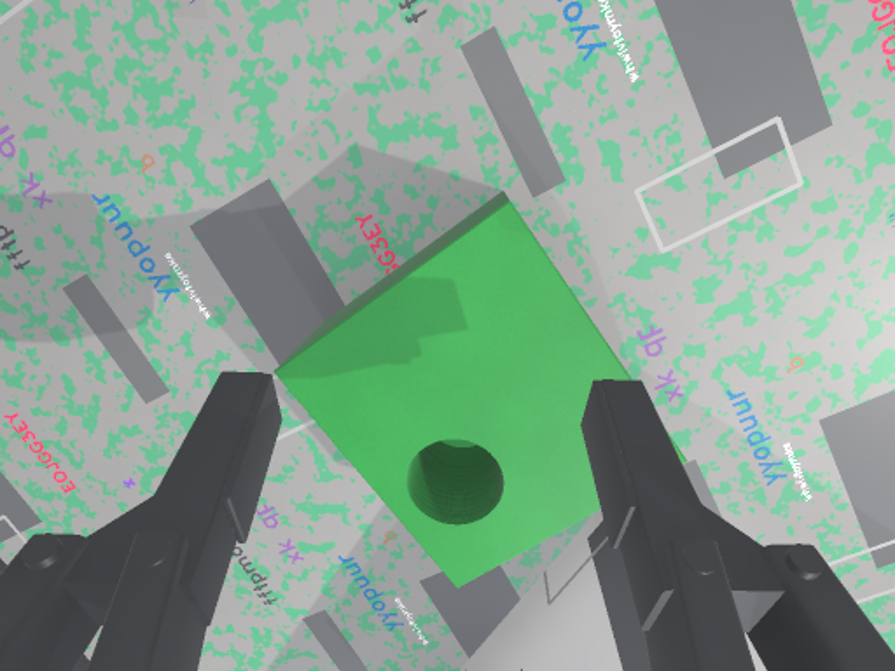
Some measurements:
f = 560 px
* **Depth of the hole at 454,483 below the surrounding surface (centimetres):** 5 centimetres
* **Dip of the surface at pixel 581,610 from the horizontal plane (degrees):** 90°
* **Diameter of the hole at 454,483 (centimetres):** 3 centimetres
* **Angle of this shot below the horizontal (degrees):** 72°
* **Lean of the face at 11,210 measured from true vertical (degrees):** 90°
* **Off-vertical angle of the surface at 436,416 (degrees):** 90°
